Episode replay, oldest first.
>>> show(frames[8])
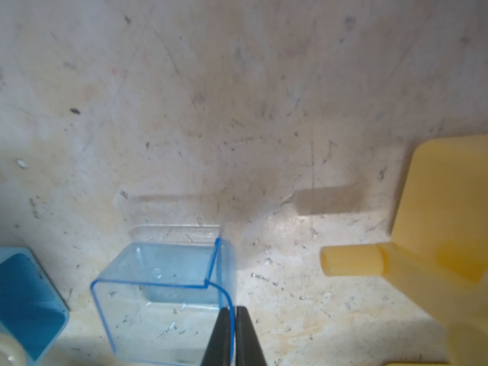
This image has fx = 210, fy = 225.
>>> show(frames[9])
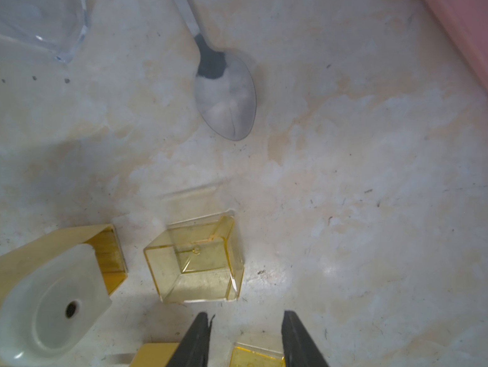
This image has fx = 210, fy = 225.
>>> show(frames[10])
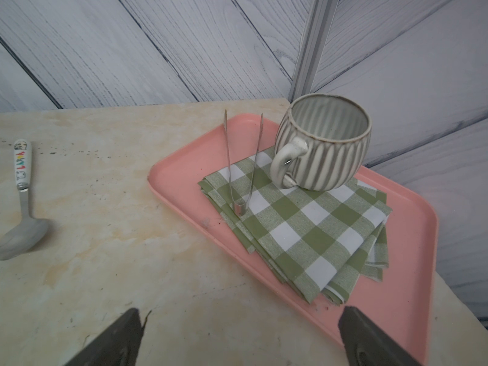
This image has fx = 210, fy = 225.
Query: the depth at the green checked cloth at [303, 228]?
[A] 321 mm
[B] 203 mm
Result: [B]
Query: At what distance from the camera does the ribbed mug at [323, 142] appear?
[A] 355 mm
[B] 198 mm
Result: [B]
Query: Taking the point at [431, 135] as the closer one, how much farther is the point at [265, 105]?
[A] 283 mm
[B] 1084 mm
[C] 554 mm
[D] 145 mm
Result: [D]
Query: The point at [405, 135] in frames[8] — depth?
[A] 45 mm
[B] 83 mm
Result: [B]
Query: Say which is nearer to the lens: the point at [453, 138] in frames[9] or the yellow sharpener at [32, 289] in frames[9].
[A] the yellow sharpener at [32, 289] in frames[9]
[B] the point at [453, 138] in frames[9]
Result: [A]
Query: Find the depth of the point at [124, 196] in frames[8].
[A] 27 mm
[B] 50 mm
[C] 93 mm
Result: [C]
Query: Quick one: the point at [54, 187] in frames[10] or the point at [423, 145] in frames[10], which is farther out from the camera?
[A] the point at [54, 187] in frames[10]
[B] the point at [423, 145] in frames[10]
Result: [B]
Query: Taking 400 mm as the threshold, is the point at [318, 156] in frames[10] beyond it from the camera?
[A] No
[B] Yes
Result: [A]
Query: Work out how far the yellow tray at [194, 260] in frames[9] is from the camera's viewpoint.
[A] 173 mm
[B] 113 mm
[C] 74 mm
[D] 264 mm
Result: [A]
